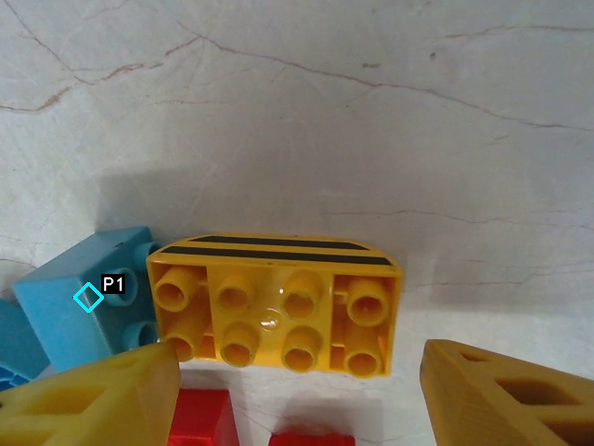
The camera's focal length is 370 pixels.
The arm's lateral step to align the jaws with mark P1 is 49 millimetres left.
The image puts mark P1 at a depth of 84 millimetres.
